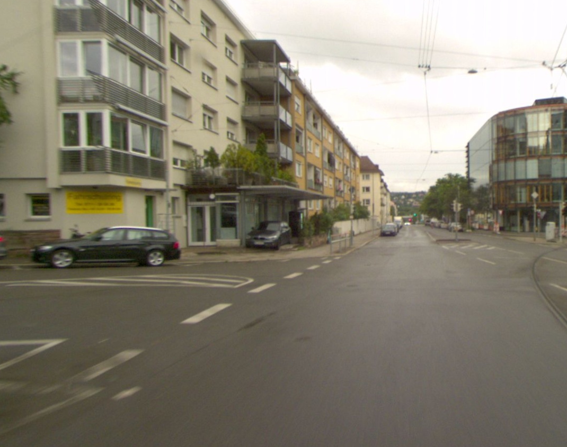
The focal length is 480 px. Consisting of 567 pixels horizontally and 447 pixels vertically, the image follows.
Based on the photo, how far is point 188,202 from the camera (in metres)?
28.6

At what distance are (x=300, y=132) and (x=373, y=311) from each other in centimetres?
3795

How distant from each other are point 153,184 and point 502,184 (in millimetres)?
53751

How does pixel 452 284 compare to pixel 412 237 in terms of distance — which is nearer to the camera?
pixel 452 284

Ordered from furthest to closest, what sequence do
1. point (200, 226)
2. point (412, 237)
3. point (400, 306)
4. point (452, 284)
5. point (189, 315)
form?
point (412, 237)
point (200, 226)
point (452, 284)
point (189, 315)
point (400, 306)

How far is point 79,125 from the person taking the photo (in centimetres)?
2114

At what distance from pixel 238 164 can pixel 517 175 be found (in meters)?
47.5

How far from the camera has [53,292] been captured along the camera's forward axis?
12185 millimetres

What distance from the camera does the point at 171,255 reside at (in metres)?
18.9

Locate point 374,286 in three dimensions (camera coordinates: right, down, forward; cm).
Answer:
(234, 159, 1182)

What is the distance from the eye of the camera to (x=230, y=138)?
34.1 meters

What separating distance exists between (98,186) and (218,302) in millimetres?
12664

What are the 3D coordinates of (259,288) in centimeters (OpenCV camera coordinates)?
(-44, 160, 1225)

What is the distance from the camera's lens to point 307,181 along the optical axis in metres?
45.1

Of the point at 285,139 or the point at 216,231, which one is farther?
the point at 285,139

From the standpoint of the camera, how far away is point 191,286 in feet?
42.0

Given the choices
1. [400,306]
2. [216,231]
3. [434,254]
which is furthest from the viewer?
[216,231]

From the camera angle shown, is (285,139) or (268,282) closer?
(268,282)

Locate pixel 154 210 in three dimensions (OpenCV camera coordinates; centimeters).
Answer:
(-573, -60, 2524)

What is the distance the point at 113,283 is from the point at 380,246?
2207 centimetres

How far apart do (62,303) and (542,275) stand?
37.0ft

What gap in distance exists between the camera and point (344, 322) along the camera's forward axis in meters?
7.86

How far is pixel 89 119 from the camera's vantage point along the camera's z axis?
22.9 metres
